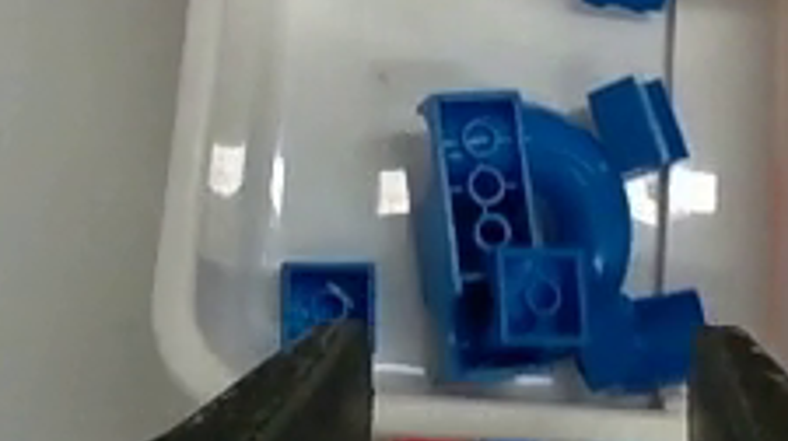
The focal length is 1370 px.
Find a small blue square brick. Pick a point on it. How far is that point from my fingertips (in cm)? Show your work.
Where the fingertips would meet: pixel (546, 355), depth ≈ 14.9 cm
Small blue square brick: pixel (323, 292), depth ≈ 23.0 cm
Forward = object depth - fingertip depth = 23.0 - 14.9 = 8.1 cm
Right of the fingertips ≈ -4.1 cm
Down from the fingertips ≈ -0.2 cm
Total distance = sqrt(forward^2 + right^2 + down^2) = sqrt(8.1^2 + (-4.1)^2 + (-0.2)^2) = 9.1 cm
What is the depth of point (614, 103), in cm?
24.1
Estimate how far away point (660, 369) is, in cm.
23.5
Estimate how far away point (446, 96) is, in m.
0.226
